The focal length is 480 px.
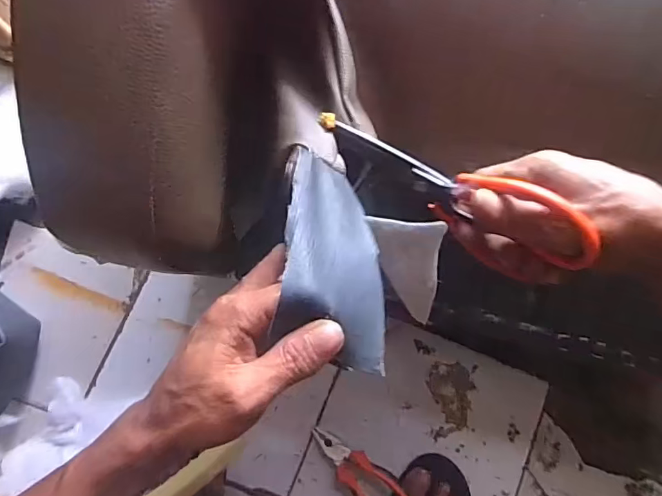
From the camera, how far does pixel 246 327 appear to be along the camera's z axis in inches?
10.10

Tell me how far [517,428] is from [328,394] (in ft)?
0.910

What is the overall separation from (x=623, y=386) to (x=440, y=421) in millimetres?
268

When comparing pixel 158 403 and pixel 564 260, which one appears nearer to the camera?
pixel 158 403

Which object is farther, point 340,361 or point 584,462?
point 584,462

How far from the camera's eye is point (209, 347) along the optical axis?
0.252m

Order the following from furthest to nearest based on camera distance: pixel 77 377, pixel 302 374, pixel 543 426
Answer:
pixel 543 426 > pixel 77 377 > pixel 302 374

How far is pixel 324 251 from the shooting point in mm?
282

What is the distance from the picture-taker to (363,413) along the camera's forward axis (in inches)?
25.67

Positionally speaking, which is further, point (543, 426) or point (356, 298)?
point (543, 426)

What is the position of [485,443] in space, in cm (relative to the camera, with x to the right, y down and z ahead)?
(21.8, 27.7, 65.9)

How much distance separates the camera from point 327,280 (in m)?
0.270

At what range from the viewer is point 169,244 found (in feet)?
1.087

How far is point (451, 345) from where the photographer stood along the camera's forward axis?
2.231 ft

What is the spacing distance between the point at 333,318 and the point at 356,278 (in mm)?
31

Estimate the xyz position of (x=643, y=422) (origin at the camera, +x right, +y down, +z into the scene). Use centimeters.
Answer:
(44.5, 25.0, 66.7)

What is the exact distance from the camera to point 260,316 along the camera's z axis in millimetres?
257

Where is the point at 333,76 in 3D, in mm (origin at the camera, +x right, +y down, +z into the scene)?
(1, -122, 351)

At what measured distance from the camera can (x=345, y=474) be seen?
60.4 centimetres

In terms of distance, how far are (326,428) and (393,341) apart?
15.3 centimetres

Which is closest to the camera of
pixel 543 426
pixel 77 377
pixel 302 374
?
pixel 302 374

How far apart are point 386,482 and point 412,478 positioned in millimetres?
41

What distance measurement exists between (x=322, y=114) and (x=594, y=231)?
194 mm
